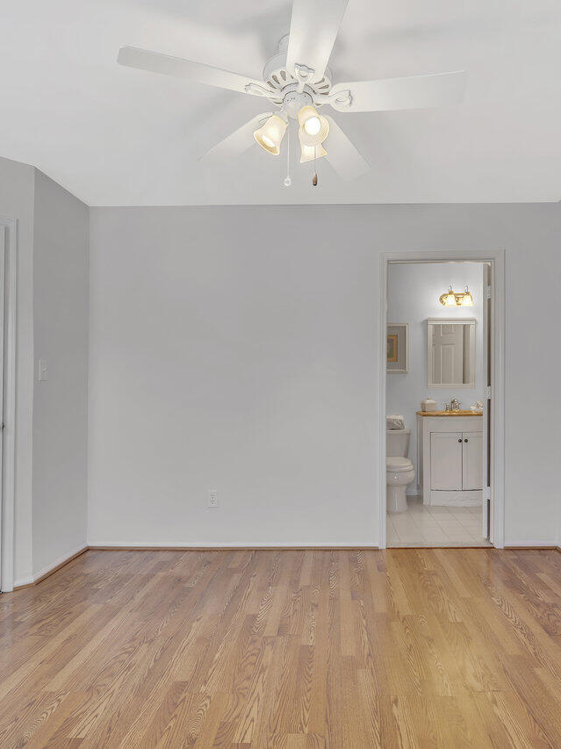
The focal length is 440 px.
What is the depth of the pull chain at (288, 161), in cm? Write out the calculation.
Endpoints: (288, 134), (287, 187)
Real span ≈ 20.2 cm
Span in the image = √((288 − 287)² + (187 − 134)²) = 53 px
Depth = focal length × real span ÷ span in the image = 440 × 20.2 ÷ 53 = 167.7 cm
